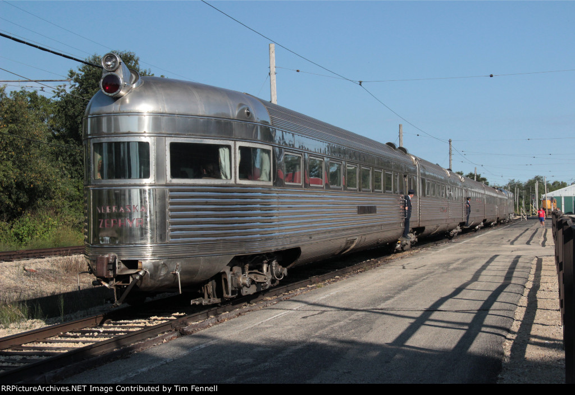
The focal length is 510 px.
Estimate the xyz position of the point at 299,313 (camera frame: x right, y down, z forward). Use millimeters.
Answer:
(185, 1782, 7859)

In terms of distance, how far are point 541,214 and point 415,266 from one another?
95.5 feet

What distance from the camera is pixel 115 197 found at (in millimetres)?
7105

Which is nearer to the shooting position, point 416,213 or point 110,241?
point 110,241

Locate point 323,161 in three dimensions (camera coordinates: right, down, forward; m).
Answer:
(0.74, -0.73, 10.47)

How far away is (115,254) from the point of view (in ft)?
22.9

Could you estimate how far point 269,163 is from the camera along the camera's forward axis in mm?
8438

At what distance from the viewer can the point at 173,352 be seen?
19.3 feet

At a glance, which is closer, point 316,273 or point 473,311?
point 473,311

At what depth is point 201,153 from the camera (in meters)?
7.48

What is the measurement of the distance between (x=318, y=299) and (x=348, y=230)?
112 inches

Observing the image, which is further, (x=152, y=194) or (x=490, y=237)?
(x=490, y=237)

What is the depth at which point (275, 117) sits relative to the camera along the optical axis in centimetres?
886

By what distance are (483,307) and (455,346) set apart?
2.30 meters

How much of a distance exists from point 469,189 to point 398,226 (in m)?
15.3

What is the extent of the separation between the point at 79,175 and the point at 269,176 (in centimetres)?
2678

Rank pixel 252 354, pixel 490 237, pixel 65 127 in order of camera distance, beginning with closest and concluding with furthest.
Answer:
pixel 252 354, pixel 490 237, pixel 65 127

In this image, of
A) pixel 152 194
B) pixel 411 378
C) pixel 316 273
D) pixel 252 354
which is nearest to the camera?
pixel 411 378

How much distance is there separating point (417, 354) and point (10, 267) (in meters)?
13.7

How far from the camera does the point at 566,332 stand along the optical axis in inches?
184

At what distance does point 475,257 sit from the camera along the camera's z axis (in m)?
15.2

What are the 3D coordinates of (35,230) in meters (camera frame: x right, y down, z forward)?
(-11.61, 1.50, 23.58)

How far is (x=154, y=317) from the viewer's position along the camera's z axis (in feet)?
25.4
